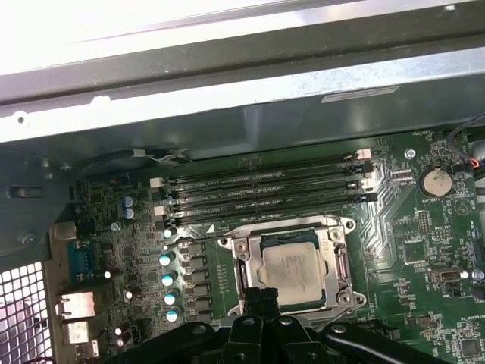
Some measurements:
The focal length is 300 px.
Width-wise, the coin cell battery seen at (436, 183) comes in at 2 cm.
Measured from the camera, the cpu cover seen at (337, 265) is 22 cm away.
